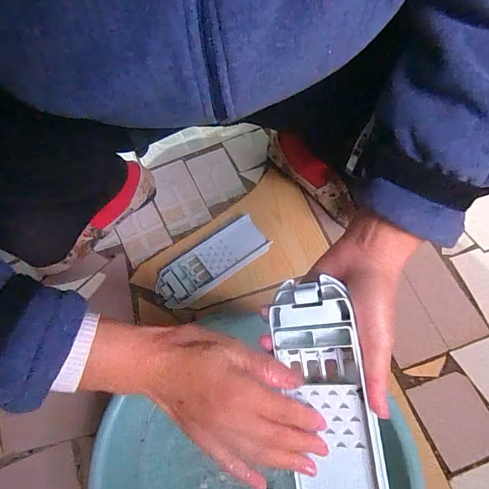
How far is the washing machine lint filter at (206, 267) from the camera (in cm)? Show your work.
Endpoints: (160, 298), (258, 229)
Real size ≈ 19.2 cm
Apparent size = sqrt((258 - 160)^2 + (298 - 229)^2) = 120 px
Focal length ≈ 370 px
Distance from the camera = focal length * real size / apparent size = 370 * 19.2 / 120 = 59.2 cm
